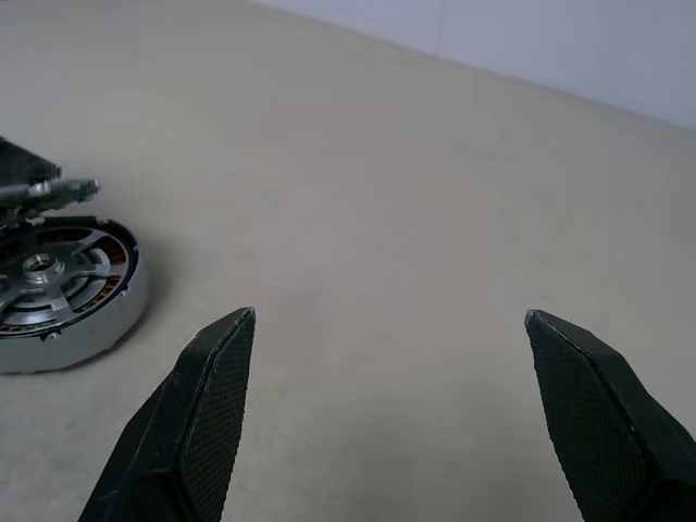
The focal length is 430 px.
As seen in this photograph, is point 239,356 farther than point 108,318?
No

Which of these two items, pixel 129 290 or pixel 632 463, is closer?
pixel 632 463

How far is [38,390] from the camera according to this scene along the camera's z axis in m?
0.187

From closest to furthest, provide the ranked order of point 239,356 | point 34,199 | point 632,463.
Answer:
point 632,463
point 239,356
point 34,199

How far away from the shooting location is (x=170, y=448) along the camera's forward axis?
0.204 ft

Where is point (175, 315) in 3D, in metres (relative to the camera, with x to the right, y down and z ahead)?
(-0.084, 0.029, 0.218)

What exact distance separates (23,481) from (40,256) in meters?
0.093

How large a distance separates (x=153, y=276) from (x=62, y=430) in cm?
8.6

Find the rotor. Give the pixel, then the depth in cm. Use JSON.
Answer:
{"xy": [50, 270], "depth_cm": 19.2}

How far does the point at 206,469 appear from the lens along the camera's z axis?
0.226 ft

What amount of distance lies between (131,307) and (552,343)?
0.597 feet

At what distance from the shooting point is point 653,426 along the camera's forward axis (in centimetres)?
6.4

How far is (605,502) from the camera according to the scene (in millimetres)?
70

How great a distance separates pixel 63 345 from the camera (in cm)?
18.3

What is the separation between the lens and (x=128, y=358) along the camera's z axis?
0.201 metres

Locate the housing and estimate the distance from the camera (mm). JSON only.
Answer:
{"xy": [76, 327], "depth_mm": 182}

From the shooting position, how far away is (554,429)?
0.292 ft

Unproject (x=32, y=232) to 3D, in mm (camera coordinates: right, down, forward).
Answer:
(-146, -12, 202)

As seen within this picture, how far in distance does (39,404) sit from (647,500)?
0.699 feet
